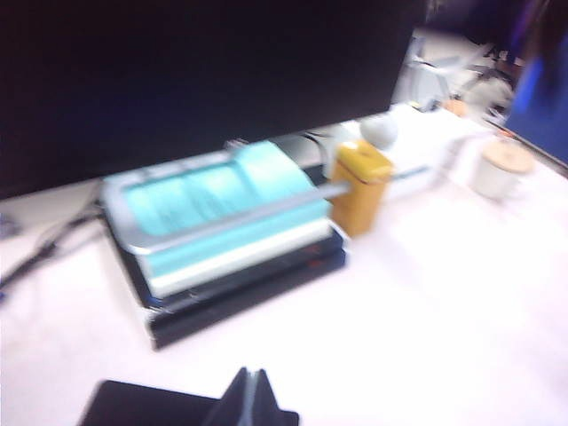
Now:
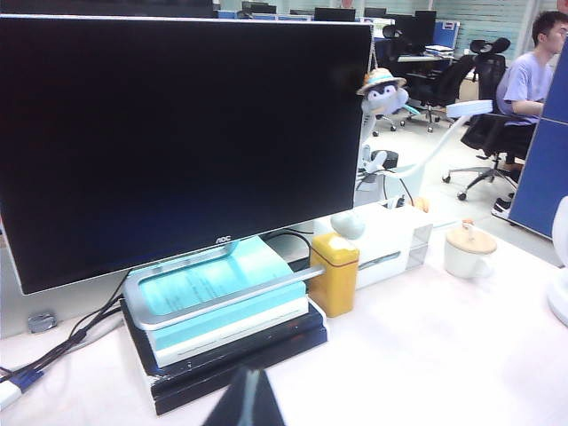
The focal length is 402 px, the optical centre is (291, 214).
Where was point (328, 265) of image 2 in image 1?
[356, 181]
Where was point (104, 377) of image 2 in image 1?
[84, 302]
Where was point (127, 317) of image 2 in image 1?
[110, 232]
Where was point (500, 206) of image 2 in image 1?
[493, 111]
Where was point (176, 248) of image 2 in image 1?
[172, 152]
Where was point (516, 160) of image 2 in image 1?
[516, 61]
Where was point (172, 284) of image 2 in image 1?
[165, 195]
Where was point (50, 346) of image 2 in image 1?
[11, 260]
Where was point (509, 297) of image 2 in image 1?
[540, 223]
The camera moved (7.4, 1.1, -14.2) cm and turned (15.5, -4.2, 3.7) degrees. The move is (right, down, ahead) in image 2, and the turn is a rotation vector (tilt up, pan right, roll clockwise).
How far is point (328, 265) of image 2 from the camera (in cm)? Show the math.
Same point in image 1: (356, 181)
Lens distortion: small
Without the rotation = (356, 181) rotated by (-15.5, 4.2, -3.7) degrees = (389, 286)
Parallax in x = 389 - 328 = 61 px
Pixels from centre = 389 - 291 = 98 px
Depth = (focal length * move right - pixels from centre * move ahead) / parallax = (402 * 7.4 - 98 * (-14.2)) / 61 = (2974.8 - (-1391.6)) / 61 = 4366.4 / 61 = 71.6 cm
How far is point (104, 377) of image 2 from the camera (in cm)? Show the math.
Same point in image 1: (84, 302)
Lens distortion: small
Without the rotation = (84, 302) rotated by (-15.5, 4.2, -3.7) degrees = (111, 435)
Parallax in y = 435 - 377 = 58 px
Pixels from centre = 435 - 214 = 221 px
Depth = (focal length * move down - pixels from centre * move ahead) / parallax = (402 * 1.1 - 221 * (-14.2)) / 58 = (442.2 - (-3138.2)) / 58 = 3580.4 / 58 = 61.7 cm
